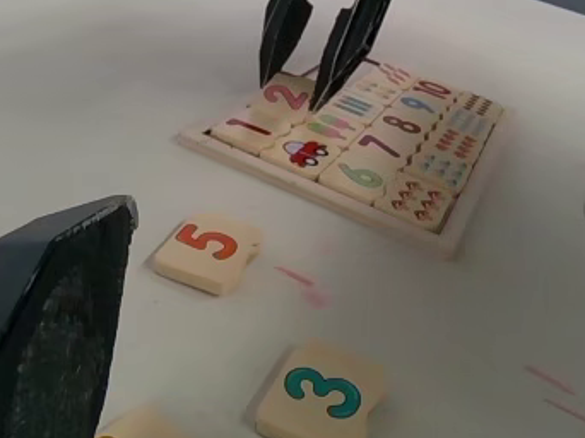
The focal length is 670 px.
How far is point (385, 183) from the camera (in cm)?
29.5
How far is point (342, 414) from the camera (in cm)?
17.6
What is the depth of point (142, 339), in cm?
18.8
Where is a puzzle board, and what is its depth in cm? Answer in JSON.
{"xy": [397, 154], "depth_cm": 32.3}
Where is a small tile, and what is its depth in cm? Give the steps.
Position in the image: (322, 397)
Opposite edges: (272, 379), (366, 421)
Apparent size = sqrt((366 - 272)^2 + (421 - 379)^2) = 103 px
Actual size: about 2.7 cm
Distance from the camera = focal length * actual size / apparent size = 670 * 2.7 / 103 = 17.6 cm
